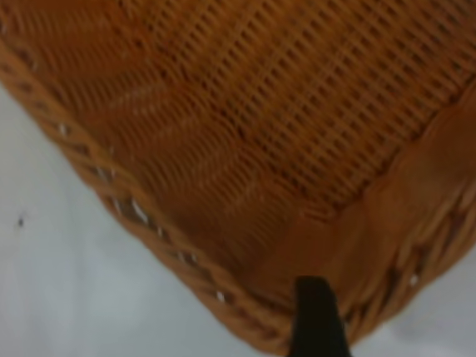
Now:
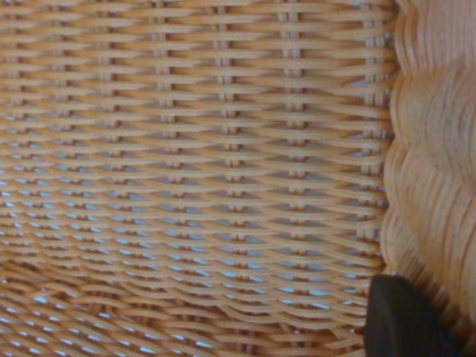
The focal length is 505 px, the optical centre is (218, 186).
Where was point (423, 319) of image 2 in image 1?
on the gripper
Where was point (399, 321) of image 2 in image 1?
on the gripper
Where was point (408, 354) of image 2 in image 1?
on the gripper
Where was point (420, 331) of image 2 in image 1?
on the gripper
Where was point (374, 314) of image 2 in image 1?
on the gripper
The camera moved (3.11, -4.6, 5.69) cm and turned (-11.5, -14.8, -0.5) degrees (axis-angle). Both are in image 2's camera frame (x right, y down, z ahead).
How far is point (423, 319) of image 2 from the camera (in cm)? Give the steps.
In image 1: it moves with the camera, so can't triangulate
Depth ≈ 10.1 cm
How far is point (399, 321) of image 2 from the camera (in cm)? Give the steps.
In image 1: it moves with the camera, so can't triangulate
Depth ≈ 10.1 cm
